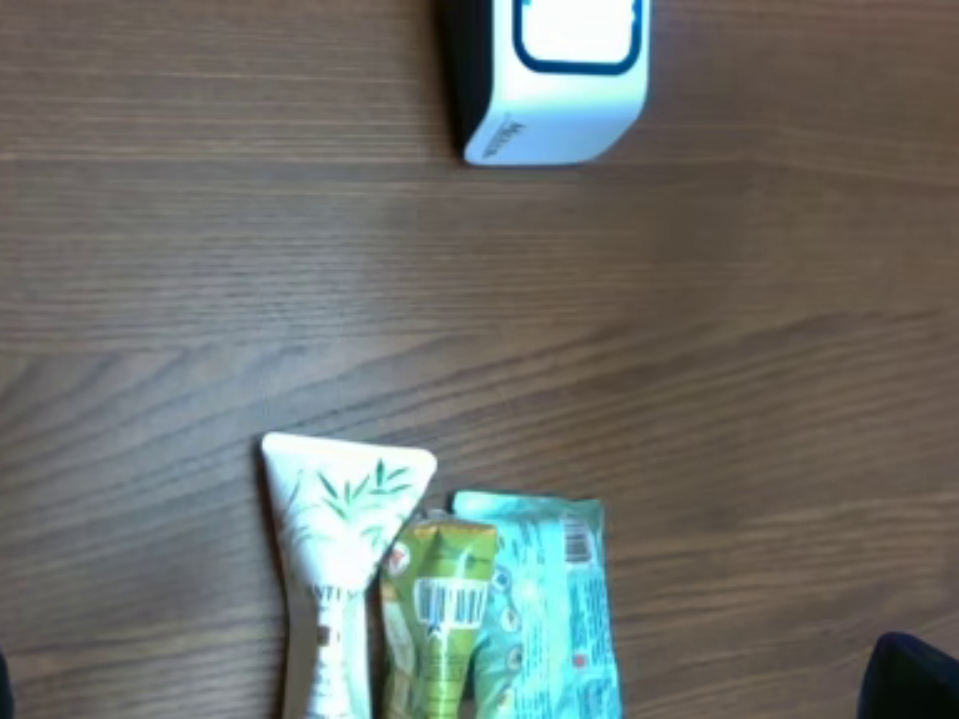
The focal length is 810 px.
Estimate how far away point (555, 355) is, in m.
0.443
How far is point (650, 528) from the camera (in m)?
0.451
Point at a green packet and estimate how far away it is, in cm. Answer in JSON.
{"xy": [548, 685], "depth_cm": 37.1}
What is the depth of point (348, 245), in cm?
40.9
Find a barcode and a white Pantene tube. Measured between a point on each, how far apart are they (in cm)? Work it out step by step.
Barcode: at (453, 600), depth ≈ 34.3 cm
White Pantene tube: at (348, 488), depth ≈ 36.5 cm
Offset across the image ≈ 6.4 cm
Depth offset = 36.5 − 34.3 = 2.2 cm
Distance = √(offset across the image² + depth offset²) = √(6.4² + 2.2²) = 6.8 cm
